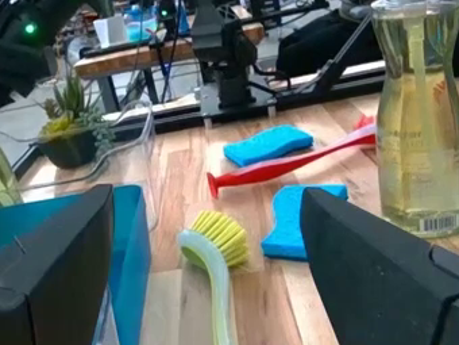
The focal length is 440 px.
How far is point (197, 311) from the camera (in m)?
0.352
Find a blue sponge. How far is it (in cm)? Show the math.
Pixel: (282, 138)
Endpoints: (227, 157), (306, 132)
Apparent span = √((306 − 227)² + (157 − 132)²) = 83 px
True span ≈ 11.7 cm
Depth = focal length × true span / apparent span = 440 × 11.7 / 83 = 62.0 cm
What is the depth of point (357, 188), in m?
0.477
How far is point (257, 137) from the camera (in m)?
0.636
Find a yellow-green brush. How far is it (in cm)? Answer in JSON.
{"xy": [213, 244], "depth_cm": 38.3}
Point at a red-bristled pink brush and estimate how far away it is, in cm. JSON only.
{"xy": [270, 169], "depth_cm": 52.8}
